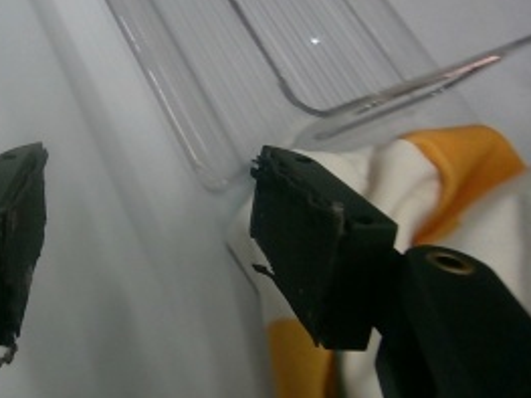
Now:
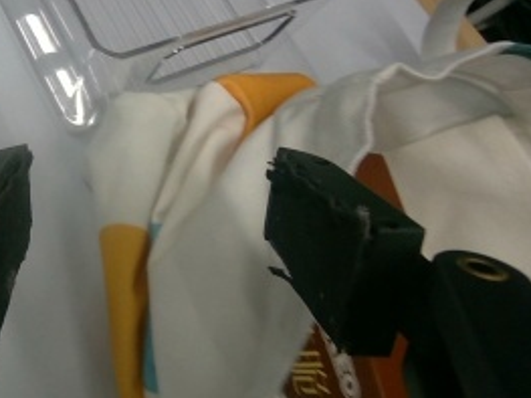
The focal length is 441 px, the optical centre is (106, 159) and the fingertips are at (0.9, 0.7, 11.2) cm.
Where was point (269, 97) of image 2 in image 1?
[469, 157]
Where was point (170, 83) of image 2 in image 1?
[335, 141]
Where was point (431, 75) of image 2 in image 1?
out of view
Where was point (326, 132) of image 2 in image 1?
out of view
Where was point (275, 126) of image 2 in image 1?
[523, 207]
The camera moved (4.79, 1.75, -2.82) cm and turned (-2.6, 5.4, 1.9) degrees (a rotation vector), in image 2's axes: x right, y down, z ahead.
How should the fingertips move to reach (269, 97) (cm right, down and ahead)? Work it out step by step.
In image 1: (469, 157)
Lens distortion: small
Corrected for the turn = (469, 157) rotated by (2.6, -5.4, -1.9) degrees = (404, 127)
Disparity in x = 404 - 269 = 135 px
Pixels from centre = 404 - 106 = 298 px
Depth = (focal length * move right - pixels from centre * move ahead) / disparity = (441 * 4.79 - 298 * (-2.82)) / 135 = (2112.39 - (-840.36)) / 135 = 2952.75 / 135 = 21.9 cm
Right of the camera = (x - centre x) * depth / focal length = (269 - 106) * 21.9 / 441 = 8.1 cm
Down from the camera = (y - centre y) * depth / focal length = (97 - 159) * 21.9 / 441 = -3.1 cm
From the fingertips = (right, down, depth) - fingertips = (8.1, -3.1, 21.9) - (0.9, 0.7, 11.2) = (7.2, -3.8, 10.7) cm
Between the fingers? no
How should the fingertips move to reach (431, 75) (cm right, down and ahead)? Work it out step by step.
In image 1: out of view, so can't triangulate
Depth by eye ~ 14.8 cm
Right of the camera = (x - centre x) * depth / focal length = (431 - 106) * 14.8 / 441 = 10.9 cm
Down from the camera = (y - centre y) * depth / focal length = (75 - 159) * 14.8 / 441 = -2.8 cm
From the fingertips = (right, down, depth) - fingertips = (10.9, -2.8, 14.8) - (0.9, 0.7, 11.2) = (10.0, -3.5, 3.6) cm
Between the fingers? no
